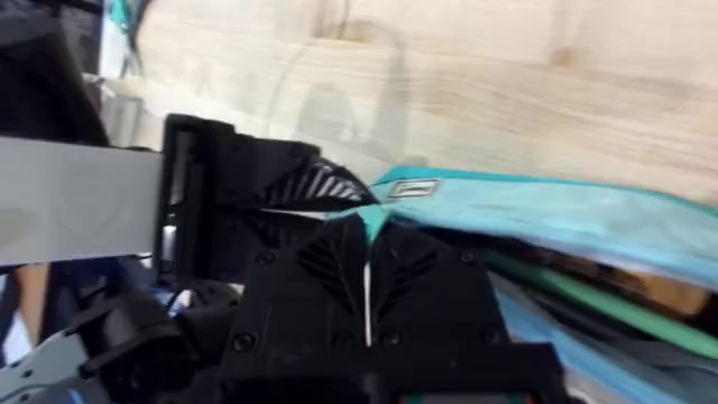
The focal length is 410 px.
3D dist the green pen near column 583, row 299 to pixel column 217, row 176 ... 21.3 cm.
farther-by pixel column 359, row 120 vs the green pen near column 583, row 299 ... 14.0 cm.
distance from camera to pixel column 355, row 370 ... 9.8 cm.
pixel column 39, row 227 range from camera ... 18.3 cm.
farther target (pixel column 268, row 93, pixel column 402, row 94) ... Pixel column 268, row 93.
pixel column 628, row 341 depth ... 21.4 cm.
